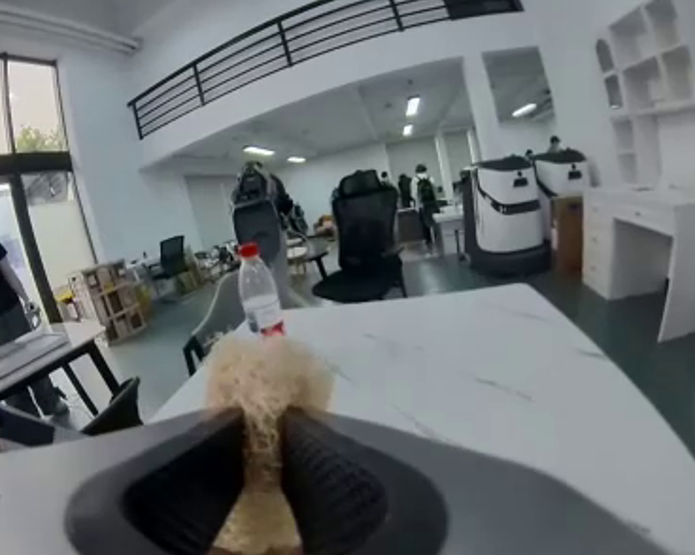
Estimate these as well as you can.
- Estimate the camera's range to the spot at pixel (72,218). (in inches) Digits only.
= 112.5
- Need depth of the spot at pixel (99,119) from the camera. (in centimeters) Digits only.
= 294.2
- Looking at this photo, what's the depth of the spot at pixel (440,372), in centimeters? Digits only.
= 42.3
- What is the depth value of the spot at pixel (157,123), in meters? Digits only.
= 3.628
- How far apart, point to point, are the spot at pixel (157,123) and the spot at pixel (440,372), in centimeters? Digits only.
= 525.8
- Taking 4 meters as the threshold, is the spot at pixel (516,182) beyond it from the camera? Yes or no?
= no
